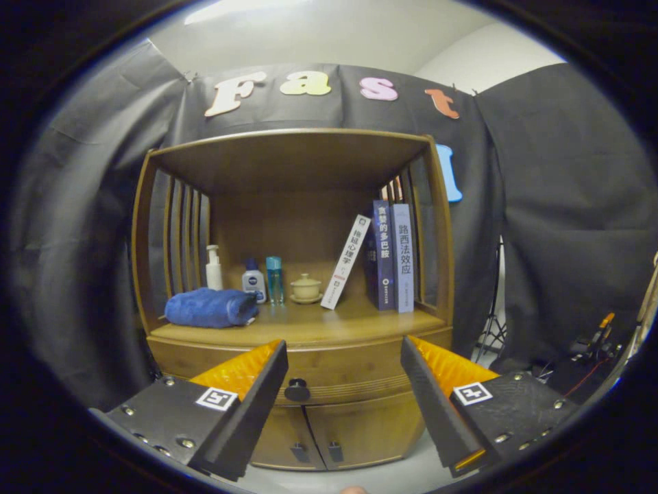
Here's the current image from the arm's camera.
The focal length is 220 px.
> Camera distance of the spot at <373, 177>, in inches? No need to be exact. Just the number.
22
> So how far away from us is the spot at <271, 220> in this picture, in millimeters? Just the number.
645
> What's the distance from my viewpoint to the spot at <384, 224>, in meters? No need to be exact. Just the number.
0.46
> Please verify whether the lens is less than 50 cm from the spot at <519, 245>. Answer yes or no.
No
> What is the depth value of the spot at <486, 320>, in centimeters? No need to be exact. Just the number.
90
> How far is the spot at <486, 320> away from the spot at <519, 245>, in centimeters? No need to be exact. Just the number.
48
